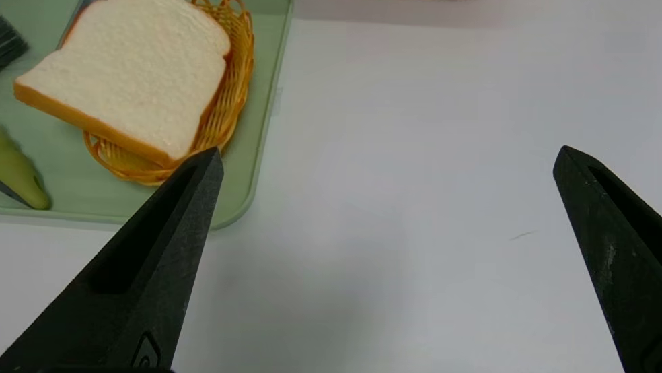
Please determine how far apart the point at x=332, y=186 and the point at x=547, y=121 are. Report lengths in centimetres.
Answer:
18.4 centimeters.
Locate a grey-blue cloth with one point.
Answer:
There isn't a grey-blue cloth in this view.
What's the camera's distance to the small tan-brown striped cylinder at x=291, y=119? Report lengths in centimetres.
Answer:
No small tan-brown striped cylinder in view, so I can't say.
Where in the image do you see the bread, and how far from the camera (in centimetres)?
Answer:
x=130, y=69, 29.8 centimeters
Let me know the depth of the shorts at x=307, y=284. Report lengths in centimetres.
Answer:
I can't see the shorts here.
